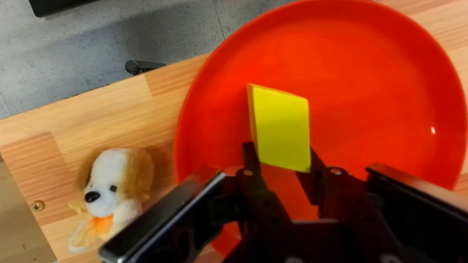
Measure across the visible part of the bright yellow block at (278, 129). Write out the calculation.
True size ≈ 4.2 cm
Opposite edges: (277, 90), (280, 167)
Apparent size = √((280 − 277)² + (167 − 90)²) = 77 px
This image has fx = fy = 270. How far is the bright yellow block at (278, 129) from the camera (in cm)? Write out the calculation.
Distance = focal length × true size / apparent size = 270 × 4.2 / 77 = 14.7 cm
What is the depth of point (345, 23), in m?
0.160
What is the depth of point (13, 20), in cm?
66.0
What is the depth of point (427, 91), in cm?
16.5
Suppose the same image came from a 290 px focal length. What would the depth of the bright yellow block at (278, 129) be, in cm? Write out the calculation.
Distance = focal length × true size / apparent size = 290 × 4.2 / 77 = 15.8 cm
